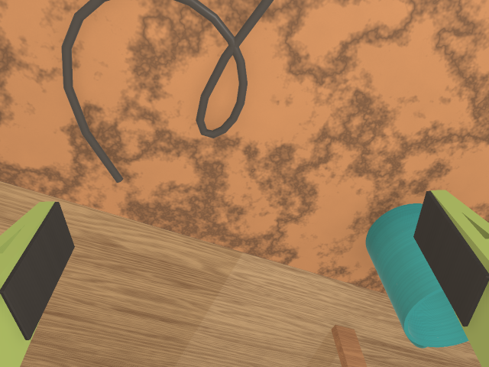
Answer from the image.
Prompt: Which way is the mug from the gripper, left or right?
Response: right

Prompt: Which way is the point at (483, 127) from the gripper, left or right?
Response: right

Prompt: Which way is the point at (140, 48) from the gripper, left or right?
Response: left

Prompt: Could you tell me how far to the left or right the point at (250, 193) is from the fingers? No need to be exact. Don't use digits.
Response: right by one centimetre

